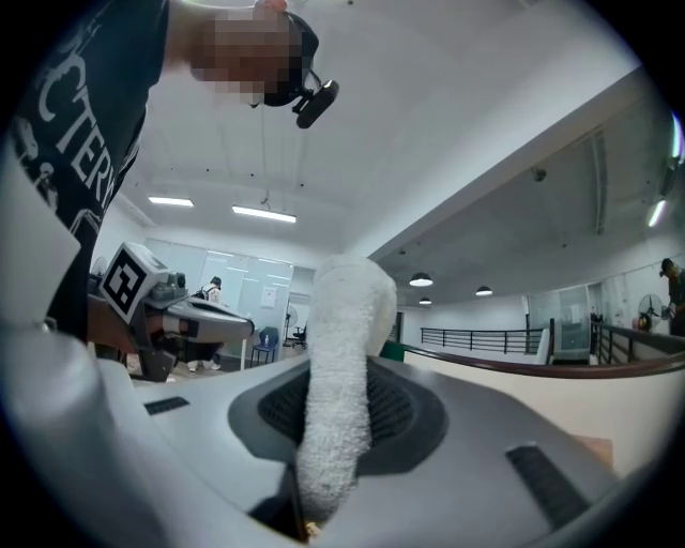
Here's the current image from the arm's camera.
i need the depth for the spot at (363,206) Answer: 2.76 meters
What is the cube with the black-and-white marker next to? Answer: a grey gripper-like device
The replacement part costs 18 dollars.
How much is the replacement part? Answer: 18 dollars
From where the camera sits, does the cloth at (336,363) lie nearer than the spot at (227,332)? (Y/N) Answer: Y
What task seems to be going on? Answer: A gripper seems to be handling a fluffy white cloth.
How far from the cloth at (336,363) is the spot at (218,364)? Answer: 3.17 meters
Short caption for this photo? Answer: Wrist-camera view of a fluffy white item in a gripper
